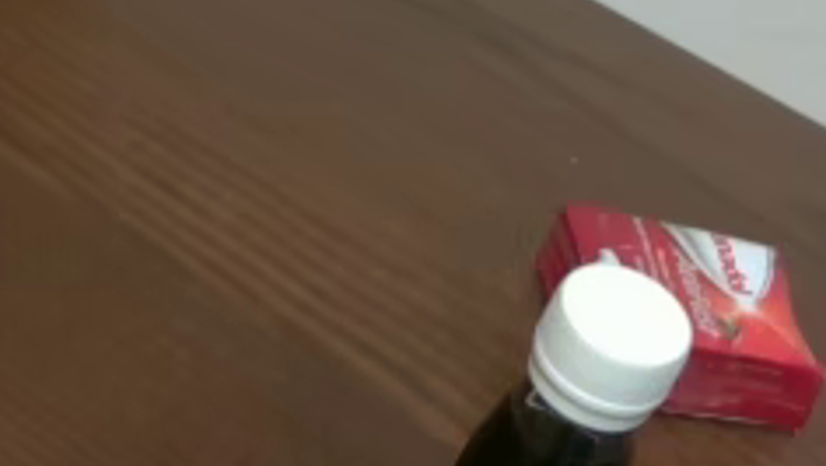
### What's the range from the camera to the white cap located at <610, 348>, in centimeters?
21.7 centimeters

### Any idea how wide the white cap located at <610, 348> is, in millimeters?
29 millimeters

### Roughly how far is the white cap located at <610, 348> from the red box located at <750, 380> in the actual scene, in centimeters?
17.1 centimeters

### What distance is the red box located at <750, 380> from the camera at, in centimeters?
37.6 centimeters

